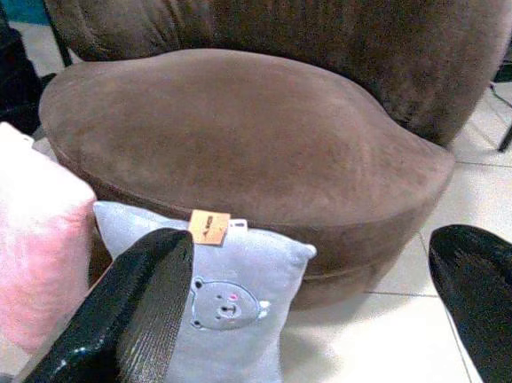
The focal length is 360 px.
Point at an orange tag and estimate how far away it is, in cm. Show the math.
Pixel: (208, 225)
Endpoints: (189, 225), (226, 230)
Size in pixels = sqrt((226 - 189)^2 + (230 - 225)^2) = 37 px
True size: about 4.9 cm
Depth = focal length * true size / size in pixels = 360 * 4.9 / 37 = 47.7 cm
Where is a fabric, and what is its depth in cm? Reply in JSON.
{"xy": [271, 141], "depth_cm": 57.7}
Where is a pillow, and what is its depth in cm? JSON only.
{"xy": [224, 379], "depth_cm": 52.1}
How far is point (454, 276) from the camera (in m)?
0.089
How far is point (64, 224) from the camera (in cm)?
55.6
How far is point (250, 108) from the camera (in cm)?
63.1
